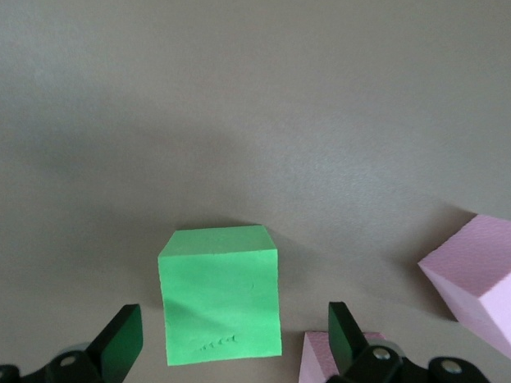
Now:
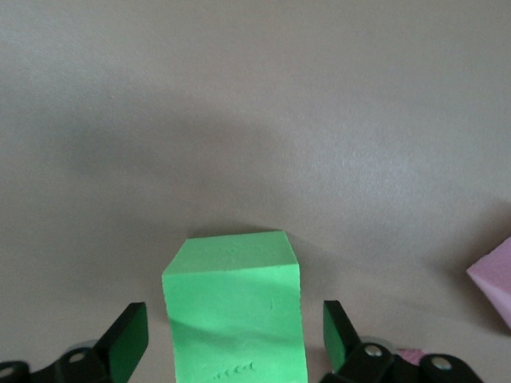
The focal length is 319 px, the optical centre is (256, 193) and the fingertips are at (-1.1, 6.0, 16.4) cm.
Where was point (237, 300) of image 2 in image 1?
[223, 280]
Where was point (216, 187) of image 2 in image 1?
[204, 184]
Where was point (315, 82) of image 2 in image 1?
[294, 96]
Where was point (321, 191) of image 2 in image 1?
[297, 191]
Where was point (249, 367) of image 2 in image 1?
[232, 340]
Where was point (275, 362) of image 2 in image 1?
[254, 335]
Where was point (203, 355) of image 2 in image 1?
[192, 328]
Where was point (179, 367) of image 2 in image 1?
[169, 340]
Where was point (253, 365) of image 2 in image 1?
[235, 337]
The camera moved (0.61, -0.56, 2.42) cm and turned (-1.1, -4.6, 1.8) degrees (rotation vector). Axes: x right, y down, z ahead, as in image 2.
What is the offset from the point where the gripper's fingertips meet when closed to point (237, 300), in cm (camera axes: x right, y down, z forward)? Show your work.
In image 1: (223, 280)
Lens distortion: small
Without the rotation = (223, 280) rotated by (1.1, 4.6, -1.8) degrees = (251, 274)
Disparity in y = 274 - 300 = -26 px
Pixels from centre = 274 - 193 = 81 px
Depth = (focal length · move down - pixels from centre · move ahead) / disparity = (319 · (-0.56) - 81 · 2.42) / (-26) = (-178.64 - 196.02) / (-26) = -374.66 / (-26) = 14.4 cm
Right of the camera = (x - centre x) · depth / focal length = (237 - 256) · 14.4 / 319 = -0.9 cm
Down from the camera = (y - centre y) · depth / focal length = (300 - 193) · 14.4 / 319 = 4.8 cm
From the fingertips = (right, down, depth) - fingertips = (-0.9, 4.8, 14.4) - (-1.1, 6.0, 16.4) = (0.2, -1.2, -2.0) cm
Between the fingers? maybe
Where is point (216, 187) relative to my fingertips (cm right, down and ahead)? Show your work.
In image 1: (204, 184)
Lens distortion: small
Without the rotation = (204, 184) rotated by (1.1, 4.6, -1.8) degrees = (230, 179)
Disparity in x = 230 - 216 = 14 px
Pixels from centre = 230 - 256 = -26 px
Depth = (focal length · move right - pixels from centre · move ahead) / disparity = (319 · 0.61 - (-26) · 2.42) / 14 = (194.59 - (-62.92)) / 14 = 257.51 / 14 = 18.4 cm
Right of the camera = (x - centre x) · depth / focal length = (216 - 256) · 18.4 / 319 = -2.3 cm
Down from the camera = (y - centre y) · depth / focal length = (187 - 193) · 18.4 / 319 = -0.3 cm
From the fingertips = (right, down, depth) - fingertips = (-2.3, -0.3, 18.4) - (-1.1, 6.0, 16.4) = (-1.2, -6.3, 2.0) cm
Between the fingers? no
